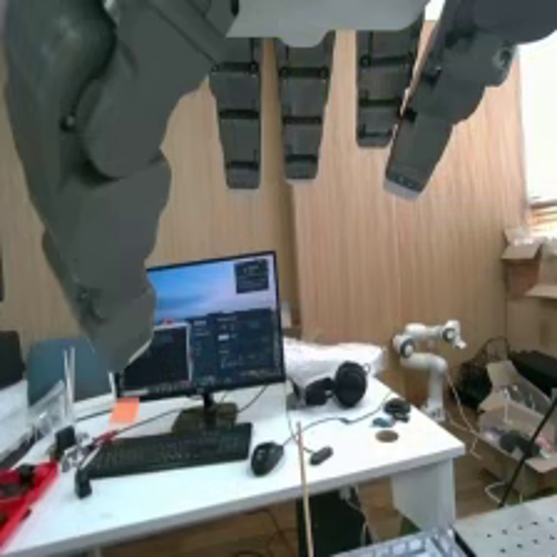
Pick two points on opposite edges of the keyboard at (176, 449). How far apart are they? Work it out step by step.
True size ≈ 43.0 cm
Opposite edges: (94, 460), (249, 441)
Apparent size = sqrt((249 - 94)^2 + (460 - 441)^2) = 156 px
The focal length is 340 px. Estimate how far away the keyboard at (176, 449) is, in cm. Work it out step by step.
Distance from the camera = focal length * true size / apparent size = 340 * 43.0 / 156 = 93.7 cm
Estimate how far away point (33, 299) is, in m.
2.617
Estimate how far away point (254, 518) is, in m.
1.839
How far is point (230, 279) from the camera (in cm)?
112.5
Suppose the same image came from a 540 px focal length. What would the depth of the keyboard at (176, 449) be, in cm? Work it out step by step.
Distance from the camera = focal length * true size / apparent size = 540 * 43.0 / 156 = 148.8 cm
